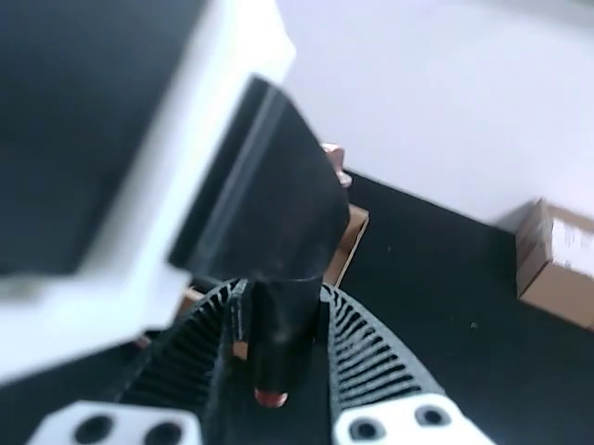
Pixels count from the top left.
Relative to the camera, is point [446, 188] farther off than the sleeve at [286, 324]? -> Yes.
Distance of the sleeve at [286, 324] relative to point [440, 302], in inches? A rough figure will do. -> Approx. 11 in.
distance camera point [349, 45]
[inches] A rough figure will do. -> Approx. 17 in.
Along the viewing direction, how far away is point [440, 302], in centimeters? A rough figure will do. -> Approx. 36 cm.
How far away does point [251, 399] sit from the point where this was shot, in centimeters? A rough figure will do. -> Approx. 26 cm.
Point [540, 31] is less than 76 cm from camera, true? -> Yes.
